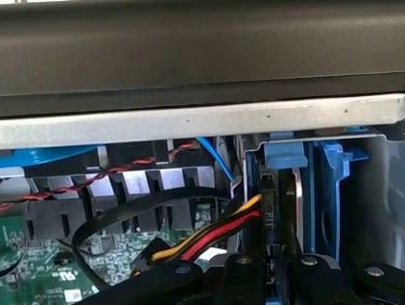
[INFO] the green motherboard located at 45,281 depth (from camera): 33.7 centimeters.
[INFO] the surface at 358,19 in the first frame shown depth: 12.2 centimeters.
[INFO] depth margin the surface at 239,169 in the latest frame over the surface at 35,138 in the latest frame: 6.1 centimeters.
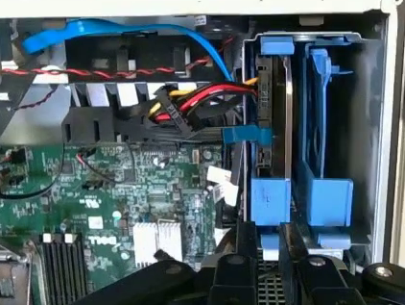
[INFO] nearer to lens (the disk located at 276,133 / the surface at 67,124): The disk located at 276,133.
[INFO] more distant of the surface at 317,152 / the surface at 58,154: The surface at 58,154.
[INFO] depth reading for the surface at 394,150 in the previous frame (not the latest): 17.1 centimeters.
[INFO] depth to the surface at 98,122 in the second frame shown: 27.3 centimeters.
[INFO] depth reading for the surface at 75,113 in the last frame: 27.2 centimeters.
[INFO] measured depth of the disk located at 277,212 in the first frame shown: 15.9 centimeters.
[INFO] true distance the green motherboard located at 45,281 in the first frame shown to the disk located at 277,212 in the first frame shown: 25.5 centimeters.
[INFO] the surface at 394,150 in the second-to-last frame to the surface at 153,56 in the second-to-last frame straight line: 12.0 centimeters.
